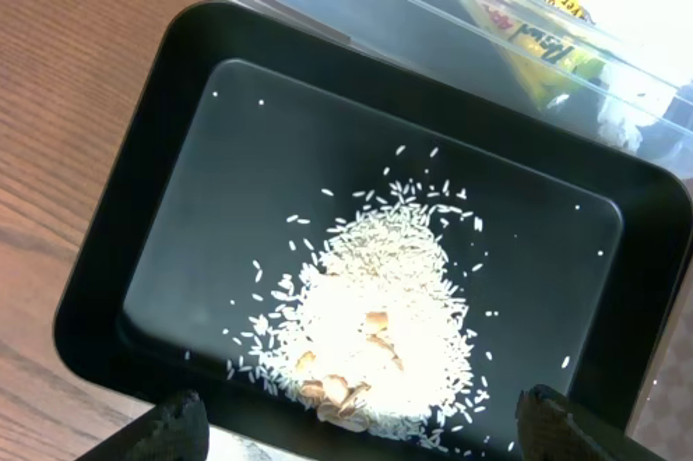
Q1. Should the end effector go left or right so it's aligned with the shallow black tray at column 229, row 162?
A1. left

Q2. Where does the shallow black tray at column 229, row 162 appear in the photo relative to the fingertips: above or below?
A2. above

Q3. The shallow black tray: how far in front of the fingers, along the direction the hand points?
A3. around 0.171 m

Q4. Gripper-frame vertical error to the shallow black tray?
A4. 0.008 m up

